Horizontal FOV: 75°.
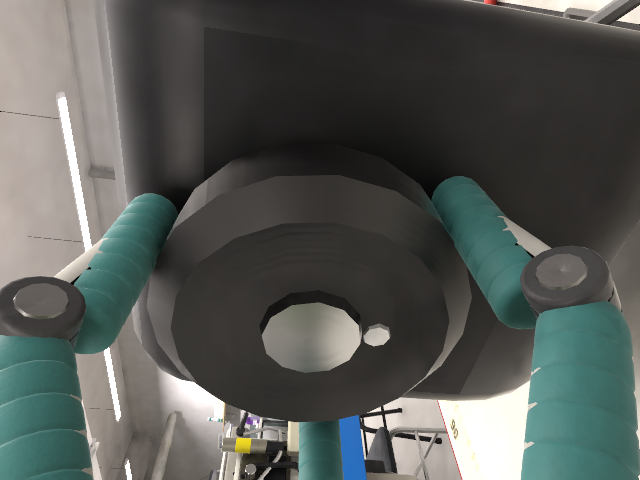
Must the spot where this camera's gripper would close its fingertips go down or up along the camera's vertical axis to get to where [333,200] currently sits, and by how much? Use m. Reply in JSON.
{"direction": "up", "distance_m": 0.022}

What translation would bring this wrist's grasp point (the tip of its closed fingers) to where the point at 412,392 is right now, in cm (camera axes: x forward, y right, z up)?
(4.4, 4.2, -5.0)

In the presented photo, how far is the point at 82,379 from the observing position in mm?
5073

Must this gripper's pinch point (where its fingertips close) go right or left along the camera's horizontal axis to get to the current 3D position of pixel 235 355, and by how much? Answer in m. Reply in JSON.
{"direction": "left", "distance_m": 0.021}

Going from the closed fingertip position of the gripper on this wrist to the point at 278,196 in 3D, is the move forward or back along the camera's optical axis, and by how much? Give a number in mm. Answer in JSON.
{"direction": "back", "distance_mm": 38}

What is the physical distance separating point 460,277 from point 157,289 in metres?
0.076

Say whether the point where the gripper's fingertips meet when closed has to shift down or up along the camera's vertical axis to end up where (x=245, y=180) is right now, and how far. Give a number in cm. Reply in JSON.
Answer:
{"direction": "up", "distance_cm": 2.7}

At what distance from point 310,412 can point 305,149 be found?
0.080 meters

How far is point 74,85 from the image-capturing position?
4142 millimetres

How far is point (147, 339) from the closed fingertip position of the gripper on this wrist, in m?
0.079

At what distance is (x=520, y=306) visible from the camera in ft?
0.261

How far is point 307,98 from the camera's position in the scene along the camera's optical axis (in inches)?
4.22

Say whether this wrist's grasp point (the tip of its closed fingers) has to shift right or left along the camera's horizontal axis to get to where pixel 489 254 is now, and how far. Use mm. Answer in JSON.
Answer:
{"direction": "right", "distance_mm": 39}

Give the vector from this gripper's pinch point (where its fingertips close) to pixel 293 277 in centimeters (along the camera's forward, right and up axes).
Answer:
(-2.6, -0.4, 0.4)

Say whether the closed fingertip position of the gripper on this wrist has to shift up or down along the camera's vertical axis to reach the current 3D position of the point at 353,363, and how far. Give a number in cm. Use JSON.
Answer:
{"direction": "down", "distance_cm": 2.2}

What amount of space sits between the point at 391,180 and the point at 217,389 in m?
0.077

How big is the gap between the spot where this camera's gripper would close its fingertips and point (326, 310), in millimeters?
26

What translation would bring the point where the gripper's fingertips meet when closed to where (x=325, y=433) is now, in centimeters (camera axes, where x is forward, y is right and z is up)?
(0.5, 0.5, -4.9)

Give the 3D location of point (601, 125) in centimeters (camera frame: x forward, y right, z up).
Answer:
(11.4, 7.7, 3.1)

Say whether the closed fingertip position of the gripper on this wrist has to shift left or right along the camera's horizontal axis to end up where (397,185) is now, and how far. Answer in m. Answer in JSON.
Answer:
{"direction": "right", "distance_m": 0.021}
